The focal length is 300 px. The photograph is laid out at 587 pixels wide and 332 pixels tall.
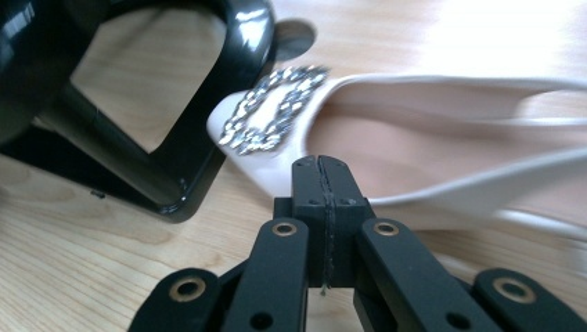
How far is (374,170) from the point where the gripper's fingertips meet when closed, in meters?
0.06

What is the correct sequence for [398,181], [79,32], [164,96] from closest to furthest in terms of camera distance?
[79,32]
[398,181]
[164,96]

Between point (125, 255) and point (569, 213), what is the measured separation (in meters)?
0.21

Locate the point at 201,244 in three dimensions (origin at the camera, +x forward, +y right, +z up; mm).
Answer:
(159, -48, -42)

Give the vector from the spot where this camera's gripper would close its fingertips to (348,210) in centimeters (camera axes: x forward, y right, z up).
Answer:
(-3.4, 0.5, -0.5)

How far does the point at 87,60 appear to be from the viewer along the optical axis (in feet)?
0.91

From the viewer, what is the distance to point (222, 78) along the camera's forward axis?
20.7 cm

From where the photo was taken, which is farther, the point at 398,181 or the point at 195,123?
the point at 195,123

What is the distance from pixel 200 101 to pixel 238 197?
74 millimetres

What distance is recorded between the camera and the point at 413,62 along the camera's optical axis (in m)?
0.19

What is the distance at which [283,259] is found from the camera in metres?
0.06

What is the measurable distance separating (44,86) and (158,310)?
0.08m

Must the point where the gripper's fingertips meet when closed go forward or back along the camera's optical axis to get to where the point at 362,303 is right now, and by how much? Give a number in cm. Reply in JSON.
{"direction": "back", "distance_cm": 4.0}

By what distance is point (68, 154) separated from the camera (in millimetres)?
199

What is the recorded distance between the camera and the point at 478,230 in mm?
134

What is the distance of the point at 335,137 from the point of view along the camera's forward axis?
0.17m

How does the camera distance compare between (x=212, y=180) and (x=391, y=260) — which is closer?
(x=391, y=260)

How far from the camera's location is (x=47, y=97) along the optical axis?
9.2cm

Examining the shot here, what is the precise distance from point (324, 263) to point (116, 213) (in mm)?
153

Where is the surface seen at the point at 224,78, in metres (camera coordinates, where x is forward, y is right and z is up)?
(0.206, -0.047, 0.060)

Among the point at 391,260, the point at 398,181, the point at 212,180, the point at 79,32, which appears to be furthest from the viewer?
the point at 212,180

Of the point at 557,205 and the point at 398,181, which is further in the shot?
the point at 398,181

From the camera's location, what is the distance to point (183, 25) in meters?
0.27

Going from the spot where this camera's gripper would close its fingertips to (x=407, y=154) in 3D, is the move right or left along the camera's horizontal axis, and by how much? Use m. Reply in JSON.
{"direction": "right", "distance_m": 0.052}

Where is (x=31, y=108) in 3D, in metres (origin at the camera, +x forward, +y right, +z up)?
(0.091, -0.080, 0.017)

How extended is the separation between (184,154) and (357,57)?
13.1 centimetres

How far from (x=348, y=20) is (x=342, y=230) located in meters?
0.20
